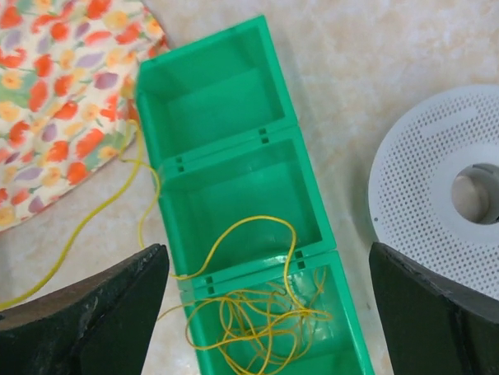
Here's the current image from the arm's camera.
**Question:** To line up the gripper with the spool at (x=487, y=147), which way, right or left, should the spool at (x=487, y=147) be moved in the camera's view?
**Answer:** Left.

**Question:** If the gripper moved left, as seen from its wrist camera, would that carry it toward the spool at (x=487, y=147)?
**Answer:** No.

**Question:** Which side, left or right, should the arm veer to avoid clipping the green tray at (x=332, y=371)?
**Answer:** Left.

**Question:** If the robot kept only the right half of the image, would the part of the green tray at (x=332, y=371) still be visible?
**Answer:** Yes.

